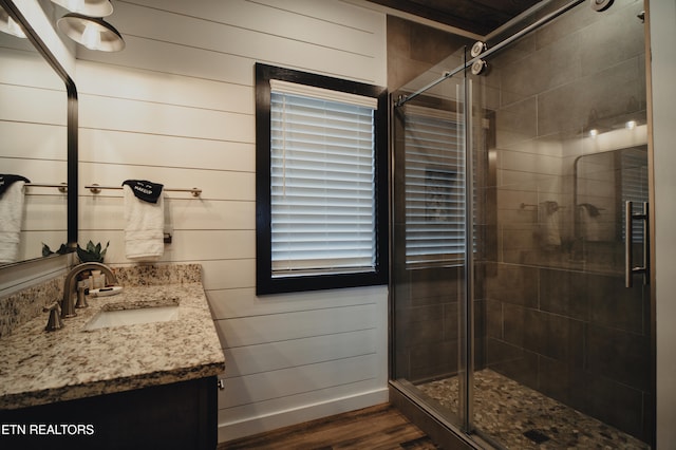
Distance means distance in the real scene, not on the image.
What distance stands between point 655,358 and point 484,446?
0.89m

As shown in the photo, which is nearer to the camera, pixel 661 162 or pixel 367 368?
pixel 661 162

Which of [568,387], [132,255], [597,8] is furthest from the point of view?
[568,387]

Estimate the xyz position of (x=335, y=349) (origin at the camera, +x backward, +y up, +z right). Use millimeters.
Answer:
(-2043, -806, -17)

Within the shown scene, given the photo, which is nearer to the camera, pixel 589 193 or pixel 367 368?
pixel 589 193

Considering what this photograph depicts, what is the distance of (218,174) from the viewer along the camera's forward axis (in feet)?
5.83

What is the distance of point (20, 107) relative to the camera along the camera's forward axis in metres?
1.05

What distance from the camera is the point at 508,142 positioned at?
2.02m

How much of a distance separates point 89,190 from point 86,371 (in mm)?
1176

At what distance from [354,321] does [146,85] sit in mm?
1830

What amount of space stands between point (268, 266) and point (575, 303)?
1.77 metres

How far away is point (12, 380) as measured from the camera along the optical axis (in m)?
0.68

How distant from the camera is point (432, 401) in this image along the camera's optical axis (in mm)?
1908

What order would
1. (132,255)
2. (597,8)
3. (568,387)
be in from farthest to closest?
(568,387), (132,255), (597,8)

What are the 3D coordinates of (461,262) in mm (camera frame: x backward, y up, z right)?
(-1815, -216, 710)

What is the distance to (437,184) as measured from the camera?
6.59ft

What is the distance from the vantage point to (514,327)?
2049mm

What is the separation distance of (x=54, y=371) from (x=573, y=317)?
228 cm

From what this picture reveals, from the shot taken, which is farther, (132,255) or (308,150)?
(308,150)

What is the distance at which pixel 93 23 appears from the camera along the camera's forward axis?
1255 millimetres

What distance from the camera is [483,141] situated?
1.92 meters

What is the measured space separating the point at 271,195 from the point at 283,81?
0.69 m

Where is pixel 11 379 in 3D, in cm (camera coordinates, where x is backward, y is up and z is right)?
(-68, -34, -71)
